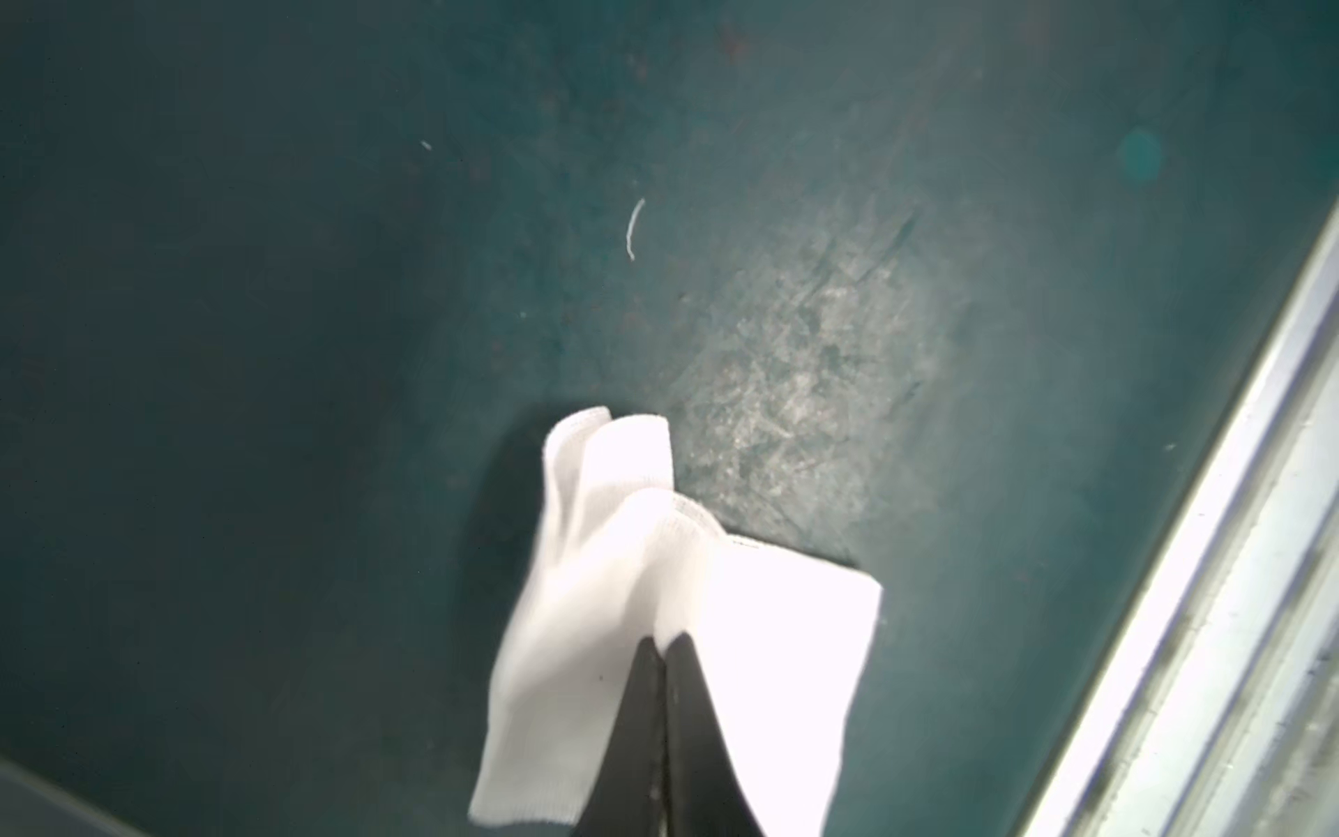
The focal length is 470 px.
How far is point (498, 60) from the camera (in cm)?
8.7
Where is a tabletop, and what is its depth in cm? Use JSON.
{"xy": [291, 289], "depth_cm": 8.6}
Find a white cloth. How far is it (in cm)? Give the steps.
Position in the image: (651, 567)
Edges: (516, 608), (855, 685)
Size in pixels = √((855 - 516)² + (685 - 608)²) = 348 px
Physical size ≈ 7.9 cm
Distance from the camera = focal length · physical size / size in pixels = 470 · 7.9 / 348 = 10.7 cm
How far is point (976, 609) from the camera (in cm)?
11.3
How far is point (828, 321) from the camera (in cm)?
10.0
